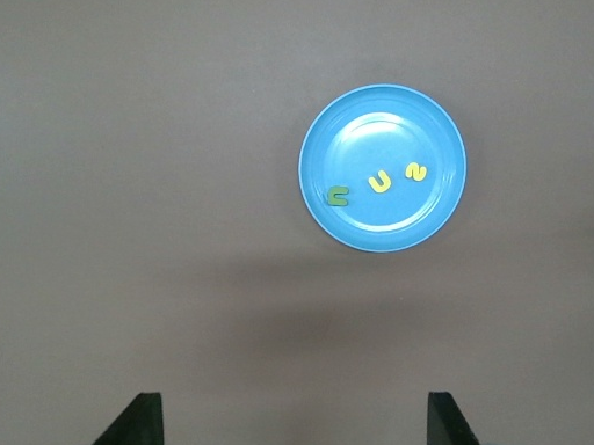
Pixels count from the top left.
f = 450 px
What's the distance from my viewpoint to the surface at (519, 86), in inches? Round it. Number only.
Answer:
20
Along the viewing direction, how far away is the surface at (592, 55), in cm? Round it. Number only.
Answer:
51
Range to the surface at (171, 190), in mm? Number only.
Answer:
570
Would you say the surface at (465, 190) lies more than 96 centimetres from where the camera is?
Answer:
no
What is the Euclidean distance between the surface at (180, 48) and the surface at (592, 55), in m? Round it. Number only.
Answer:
0.49
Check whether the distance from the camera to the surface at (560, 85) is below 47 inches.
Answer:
yes
